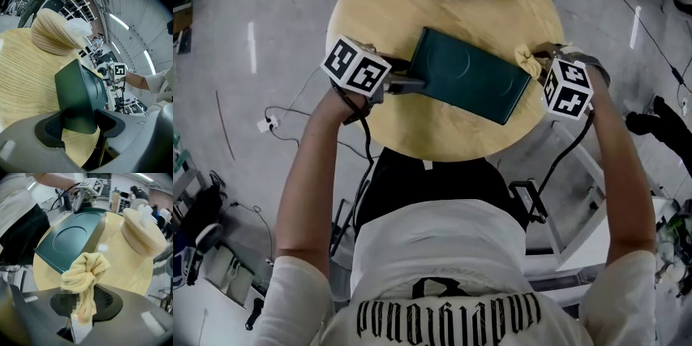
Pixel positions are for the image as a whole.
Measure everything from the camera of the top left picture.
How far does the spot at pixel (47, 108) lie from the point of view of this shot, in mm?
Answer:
Roughly 86 millimetres.
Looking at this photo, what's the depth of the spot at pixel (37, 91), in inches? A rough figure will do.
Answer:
Roughly 3 inches.
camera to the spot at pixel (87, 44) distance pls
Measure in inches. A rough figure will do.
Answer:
Roughly 51 inches.
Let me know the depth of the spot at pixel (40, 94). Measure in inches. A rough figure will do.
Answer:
Roughly 3 inches.
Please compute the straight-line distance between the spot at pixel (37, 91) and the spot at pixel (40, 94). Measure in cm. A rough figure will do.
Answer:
Roughly 1 centimetre.
